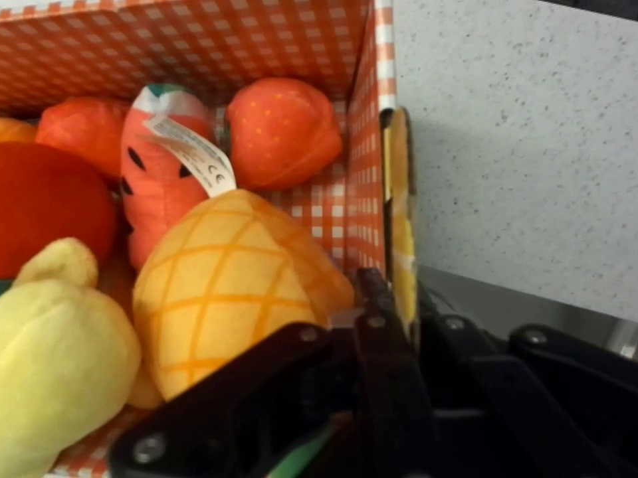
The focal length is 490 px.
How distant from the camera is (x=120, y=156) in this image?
23.2cm

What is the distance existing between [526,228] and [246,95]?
0.169m

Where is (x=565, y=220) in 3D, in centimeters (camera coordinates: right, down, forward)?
(13.5, -1.0, 27.5)

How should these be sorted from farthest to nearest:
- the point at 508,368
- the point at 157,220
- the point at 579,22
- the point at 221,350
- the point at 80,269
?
the point at 579,22, the point at 157,220, the point at 80,269, the point at 221,350, the point at 508,368

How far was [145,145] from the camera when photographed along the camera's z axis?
0.684 feet

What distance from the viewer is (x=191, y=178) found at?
0.215 m

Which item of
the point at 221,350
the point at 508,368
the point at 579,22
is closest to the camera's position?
the point at 508,368

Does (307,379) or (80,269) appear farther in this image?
(80,269)

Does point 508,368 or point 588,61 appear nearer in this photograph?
point 508,368

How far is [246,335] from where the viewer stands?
6.04 inches

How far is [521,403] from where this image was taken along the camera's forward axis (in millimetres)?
92

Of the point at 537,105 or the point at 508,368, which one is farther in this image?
the point at 537,105

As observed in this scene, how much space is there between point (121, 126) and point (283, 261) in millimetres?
122

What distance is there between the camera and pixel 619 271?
0.911ft

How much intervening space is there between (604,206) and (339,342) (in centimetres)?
21.3

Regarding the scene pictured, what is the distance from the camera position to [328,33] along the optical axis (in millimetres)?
190

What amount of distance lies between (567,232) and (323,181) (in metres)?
0.138

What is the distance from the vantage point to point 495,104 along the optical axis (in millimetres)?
268

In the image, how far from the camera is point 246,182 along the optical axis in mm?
231

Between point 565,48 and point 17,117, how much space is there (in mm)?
301

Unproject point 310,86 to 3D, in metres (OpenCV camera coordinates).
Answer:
(-0.004, -0.071, 0.226)

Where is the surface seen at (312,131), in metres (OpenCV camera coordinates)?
(-0.003, -0.049, 0.221)

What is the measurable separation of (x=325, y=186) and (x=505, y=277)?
0.381ft
